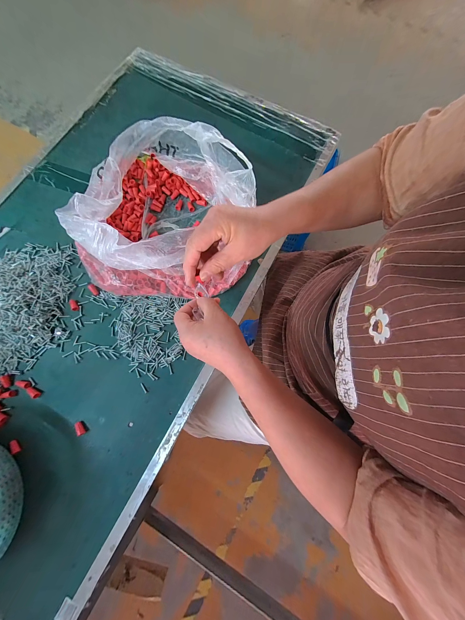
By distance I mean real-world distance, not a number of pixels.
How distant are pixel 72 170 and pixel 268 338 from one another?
59.4cm

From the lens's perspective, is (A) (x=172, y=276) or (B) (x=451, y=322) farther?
(A) (x=172, y=276)

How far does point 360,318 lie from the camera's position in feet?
0.735

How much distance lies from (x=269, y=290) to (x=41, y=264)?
487 millimetres

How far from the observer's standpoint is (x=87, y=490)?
0.360 m

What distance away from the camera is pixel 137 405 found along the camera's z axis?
393 millimetres

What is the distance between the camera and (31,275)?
1.387 ft

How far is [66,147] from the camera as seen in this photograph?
51.4 centimetres

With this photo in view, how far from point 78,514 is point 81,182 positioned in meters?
0.653

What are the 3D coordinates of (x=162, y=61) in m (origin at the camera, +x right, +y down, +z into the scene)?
(-0.188, -0.666, 0.576)

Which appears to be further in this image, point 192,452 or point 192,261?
point 192,452

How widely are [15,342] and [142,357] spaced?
233 millimetres

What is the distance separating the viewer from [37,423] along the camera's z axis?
15.01 inches

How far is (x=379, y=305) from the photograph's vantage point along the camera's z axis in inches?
7.67

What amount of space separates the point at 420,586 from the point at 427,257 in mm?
239

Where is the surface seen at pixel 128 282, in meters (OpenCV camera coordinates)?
(-0.196, -0.053, 0.405)

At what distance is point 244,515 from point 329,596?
1.441 ft

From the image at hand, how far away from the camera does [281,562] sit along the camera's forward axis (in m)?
0.936

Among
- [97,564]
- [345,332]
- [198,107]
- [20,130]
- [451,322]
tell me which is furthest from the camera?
[20,130]

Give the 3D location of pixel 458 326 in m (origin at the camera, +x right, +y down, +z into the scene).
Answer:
(0.141, 0.010, 0.134)

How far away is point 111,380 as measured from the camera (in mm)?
399

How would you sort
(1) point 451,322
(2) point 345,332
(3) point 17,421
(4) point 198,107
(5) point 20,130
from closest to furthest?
(1) point 451,322 → (2) point 345,332 → (3) point 17,421 → (4) point 198,107 → (5) point 20,130

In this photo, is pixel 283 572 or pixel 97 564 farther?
pixel 283 572
